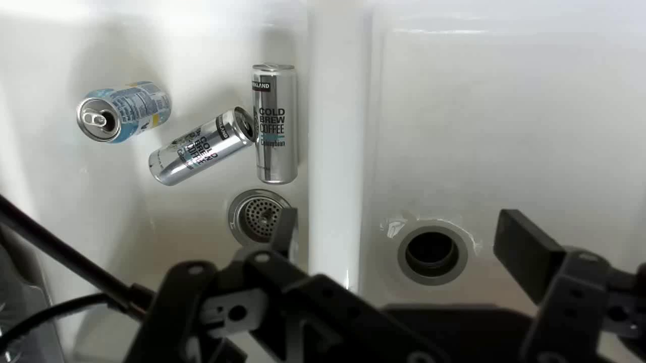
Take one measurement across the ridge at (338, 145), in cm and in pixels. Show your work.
Actual size ≈ 4.9 cm
Edges: (308, 144), (363, 146)
Apparent size = √((363 - 308)² + (146 - 144)²) = 55 px
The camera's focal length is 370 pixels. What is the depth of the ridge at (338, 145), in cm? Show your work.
Depth = focal length · actual size / apparent size = 370 · 4.9 / 55 = 33.0 cm
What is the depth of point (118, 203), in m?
0.550
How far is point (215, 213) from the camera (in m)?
0.605
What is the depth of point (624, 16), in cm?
46.7
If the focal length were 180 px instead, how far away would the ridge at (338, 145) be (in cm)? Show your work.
Depth = focal length · actual size / apparent size = 180 · 4.9 / 55 = 16.0 cm
